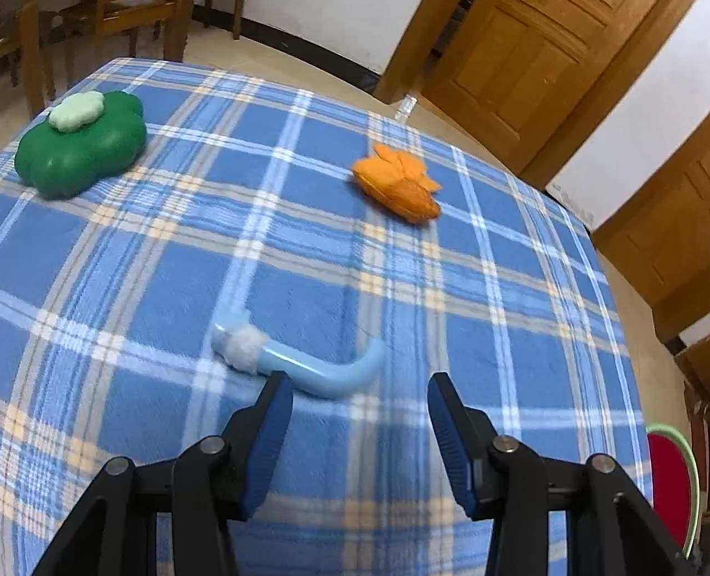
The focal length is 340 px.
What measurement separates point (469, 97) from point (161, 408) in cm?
202.9

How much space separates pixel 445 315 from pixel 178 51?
1628 mm

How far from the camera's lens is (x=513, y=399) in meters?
0.170

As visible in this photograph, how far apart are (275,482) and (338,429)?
3.5 centimetres

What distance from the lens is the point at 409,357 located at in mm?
163

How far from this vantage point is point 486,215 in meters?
0.260

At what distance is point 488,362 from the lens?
17.8cm

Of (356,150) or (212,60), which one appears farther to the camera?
(212,60)

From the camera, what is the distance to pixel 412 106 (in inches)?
66.43

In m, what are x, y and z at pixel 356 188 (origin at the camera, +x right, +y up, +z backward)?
(0.001, 0.066, -0.219)

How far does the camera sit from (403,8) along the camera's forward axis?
1186 mm

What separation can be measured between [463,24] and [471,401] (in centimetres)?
205.6

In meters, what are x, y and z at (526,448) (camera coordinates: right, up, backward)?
(0.043, -0.041, -0.072)

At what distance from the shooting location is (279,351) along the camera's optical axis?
125 millimetres

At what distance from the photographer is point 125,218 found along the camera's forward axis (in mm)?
147

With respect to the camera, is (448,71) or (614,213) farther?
(448,71)

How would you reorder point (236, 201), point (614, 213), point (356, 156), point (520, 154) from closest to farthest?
point (236, 201) < point (356, 156) < point (614, 213) < point (520, 154)

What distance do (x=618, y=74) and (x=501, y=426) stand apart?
1631mm

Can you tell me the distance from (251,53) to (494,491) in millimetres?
2060

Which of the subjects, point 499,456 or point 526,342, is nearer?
point 499,456

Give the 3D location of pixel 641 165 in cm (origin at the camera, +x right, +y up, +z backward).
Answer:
(132.1, 57.8, -107.8)

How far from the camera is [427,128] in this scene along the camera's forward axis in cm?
157.8

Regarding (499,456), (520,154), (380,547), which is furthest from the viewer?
(520,154)
